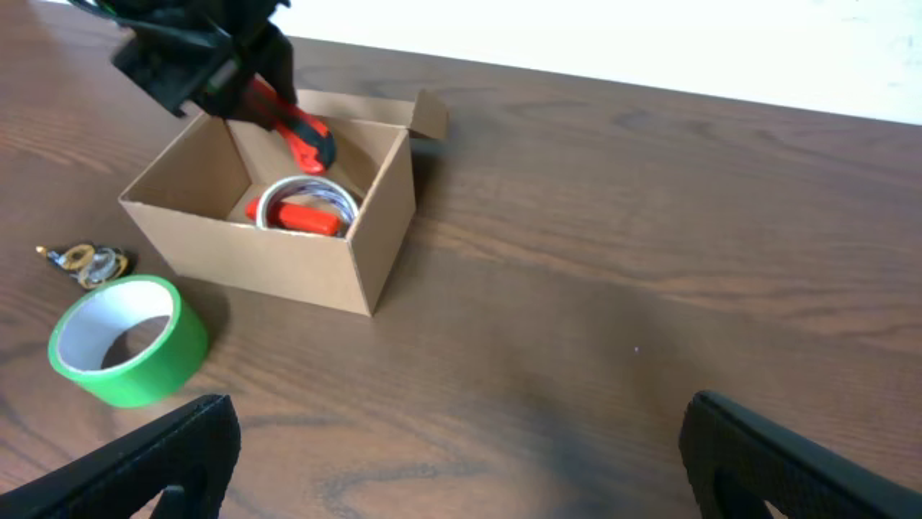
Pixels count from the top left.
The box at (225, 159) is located 44.8 centimetres from the end effector's fingertips.
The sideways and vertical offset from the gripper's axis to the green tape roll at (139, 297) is 26.0 centimetres left and 11.5 centimetres down.
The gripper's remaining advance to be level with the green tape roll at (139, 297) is 25.5 centimetres.
